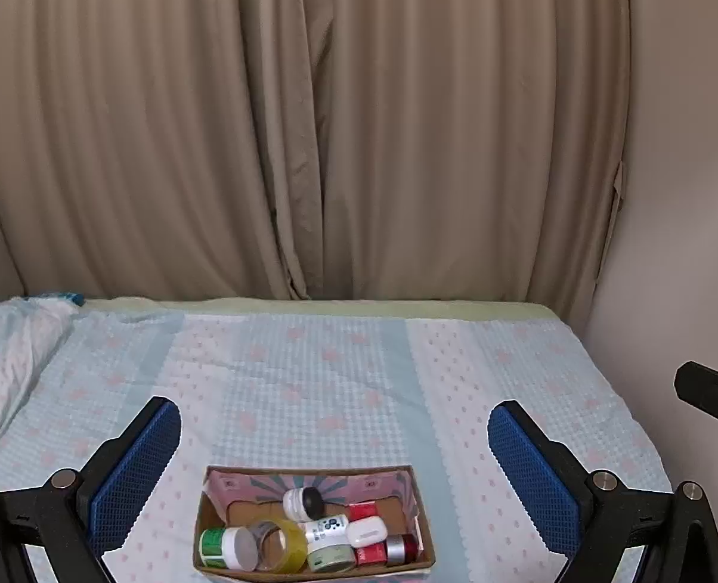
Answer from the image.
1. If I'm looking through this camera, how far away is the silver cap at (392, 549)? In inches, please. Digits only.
15.9
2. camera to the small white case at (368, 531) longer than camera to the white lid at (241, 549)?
yes
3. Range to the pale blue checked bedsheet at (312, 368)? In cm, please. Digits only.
79.9
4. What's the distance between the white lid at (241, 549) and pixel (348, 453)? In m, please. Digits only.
0.281
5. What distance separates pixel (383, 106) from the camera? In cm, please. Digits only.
74.4
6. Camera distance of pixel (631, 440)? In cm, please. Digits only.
60.1
